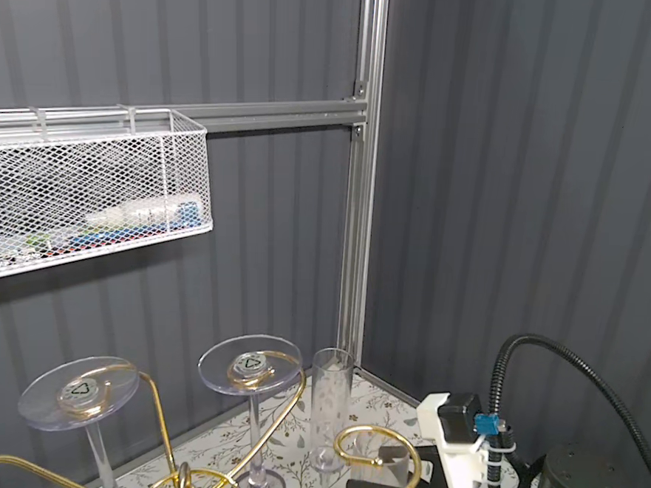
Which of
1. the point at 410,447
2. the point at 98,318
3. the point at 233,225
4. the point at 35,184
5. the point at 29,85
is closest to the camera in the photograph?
the point at 410,447

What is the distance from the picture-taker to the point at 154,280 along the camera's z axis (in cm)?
69.6

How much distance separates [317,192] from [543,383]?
0.472 meters

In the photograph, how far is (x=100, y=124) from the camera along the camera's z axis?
1.900ft

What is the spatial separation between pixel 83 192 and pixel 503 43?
1.885 ft

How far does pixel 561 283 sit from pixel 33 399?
67.0cm

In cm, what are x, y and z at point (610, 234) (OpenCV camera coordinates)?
(37.1, -0.8, 66.5)

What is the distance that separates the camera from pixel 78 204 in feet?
1.712

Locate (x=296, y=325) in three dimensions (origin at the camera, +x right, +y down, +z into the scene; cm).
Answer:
(-5.6, 14.9, 93.6)

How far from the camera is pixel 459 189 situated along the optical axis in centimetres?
81.1

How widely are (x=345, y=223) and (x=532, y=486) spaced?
0.623 metres

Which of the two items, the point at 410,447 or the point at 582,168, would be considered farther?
the point at 582,168

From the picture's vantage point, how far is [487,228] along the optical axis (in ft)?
2.584

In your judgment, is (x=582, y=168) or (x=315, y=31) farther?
(x=315, y=31)

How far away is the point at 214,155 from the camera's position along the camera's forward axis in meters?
0.721

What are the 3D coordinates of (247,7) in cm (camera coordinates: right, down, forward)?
(-10.6, -29.1, 70.7)

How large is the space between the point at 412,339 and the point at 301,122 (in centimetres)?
42.3

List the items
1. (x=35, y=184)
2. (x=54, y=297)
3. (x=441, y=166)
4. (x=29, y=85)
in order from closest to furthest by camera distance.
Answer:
(x=35, y=184), (x=29, y=85), (x=54, y=297), (x=441, y=166)

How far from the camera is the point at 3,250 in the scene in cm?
45.2

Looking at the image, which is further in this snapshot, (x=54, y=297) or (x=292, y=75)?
(x=292, y=75)

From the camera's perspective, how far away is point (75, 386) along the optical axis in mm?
305

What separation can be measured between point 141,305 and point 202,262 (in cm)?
10.8

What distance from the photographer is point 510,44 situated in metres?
0.721
